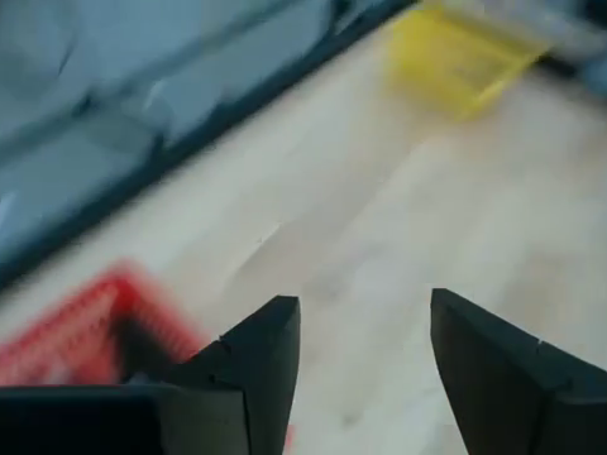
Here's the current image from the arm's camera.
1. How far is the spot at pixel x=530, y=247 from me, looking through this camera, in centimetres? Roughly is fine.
35 cm
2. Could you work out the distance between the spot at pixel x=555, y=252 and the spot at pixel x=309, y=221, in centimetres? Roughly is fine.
22 cm
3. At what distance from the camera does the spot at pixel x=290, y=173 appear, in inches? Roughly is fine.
15 in
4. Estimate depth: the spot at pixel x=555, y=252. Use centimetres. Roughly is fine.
35 cm
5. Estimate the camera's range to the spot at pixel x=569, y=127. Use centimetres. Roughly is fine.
45 cm
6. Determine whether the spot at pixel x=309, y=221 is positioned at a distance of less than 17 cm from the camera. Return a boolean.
False
